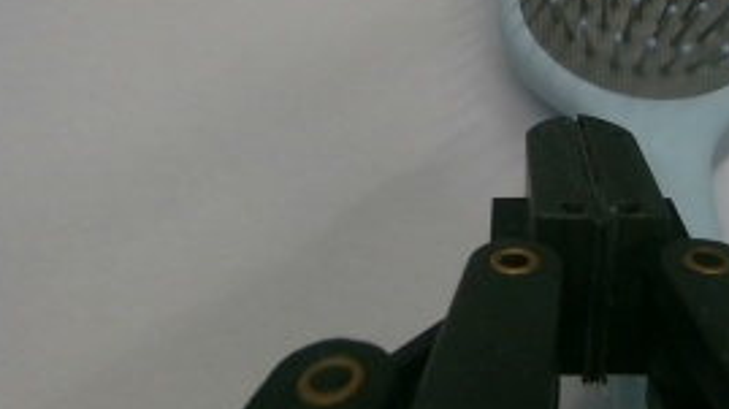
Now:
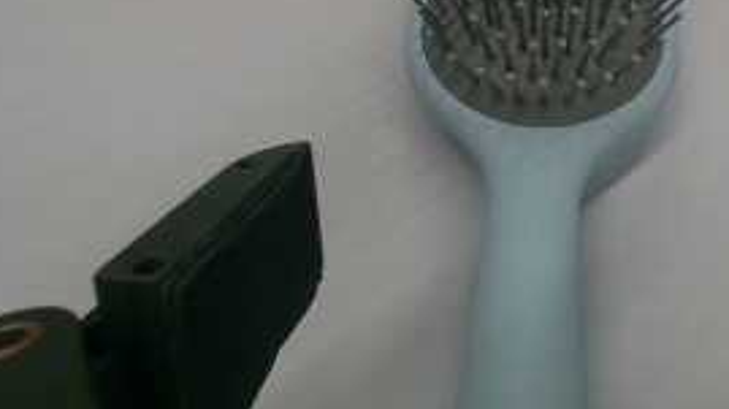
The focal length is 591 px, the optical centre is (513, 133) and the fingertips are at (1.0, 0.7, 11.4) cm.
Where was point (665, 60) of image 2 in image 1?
out of view
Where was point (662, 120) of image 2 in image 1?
out of view
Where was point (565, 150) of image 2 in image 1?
[692, 122]
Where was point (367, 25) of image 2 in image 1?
out of view
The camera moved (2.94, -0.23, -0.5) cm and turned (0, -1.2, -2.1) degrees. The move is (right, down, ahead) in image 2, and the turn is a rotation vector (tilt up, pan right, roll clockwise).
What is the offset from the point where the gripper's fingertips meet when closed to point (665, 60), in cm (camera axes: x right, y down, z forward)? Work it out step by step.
Same point in image 1: out of view, so can't triangulate
Depth by eye ≈ 14.1 cm
Right of the camera = (x - centre x) * depth / focal length = (665 - 513) * 14.1 / 591 = 3.6 cm
Down from the camera = (y - centre y) * depth / focal length = (60 - 133) * 14.1 / 591 = -1.7 cm
From the fingertips = (right, down, depth) - fingertips = (3.6, -1.7, 14.1) - (1.0, 0.7, 11.4) = (2.6, -2.4, 2.7) cm
If I closed now, would that point be between the fingertips? no
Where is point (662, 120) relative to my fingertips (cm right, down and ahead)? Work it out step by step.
Same point in image 1: out of view, so can't triangulate
Depth by eye ≈ 15.8 cm
Right of the camera = (x - centre x) * depth / focal length = (662 - 513) * 15.8 / 591 = 4.0 cm
Down from the camera = (y - centre y) * depth / focal length = (120 - 133) * 15.8 / 591 = -0.3 cm
From the fingertips = (right, down, depth) - fingertips = (4.0, -0.3, 15.8) - (1.0, 0.7, 11.4) = (3.0, -1.0, 4.4) cm
If I closed now, would that point be between the fingertips? no
